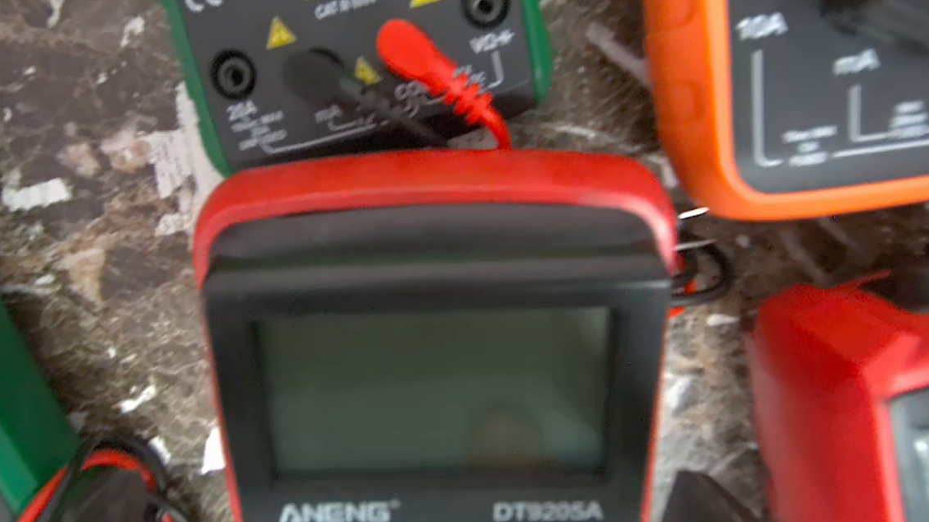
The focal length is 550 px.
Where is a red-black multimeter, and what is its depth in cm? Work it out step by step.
Pixel: (433, 295)
Edges: (221, 417), (655, 417)
Span in pixels = 655 - 221 = 434 px
Actual span ≈ 7.6 cm
Distance = focal length × actual span / span in pixels = 550 × 7.6 / 434 = 9.6 cm
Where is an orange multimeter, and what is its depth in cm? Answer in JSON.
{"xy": [812, 116], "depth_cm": 10.1}
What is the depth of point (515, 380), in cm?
9.5
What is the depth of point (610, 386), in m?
0.094
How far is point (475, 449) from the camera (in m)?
0.100
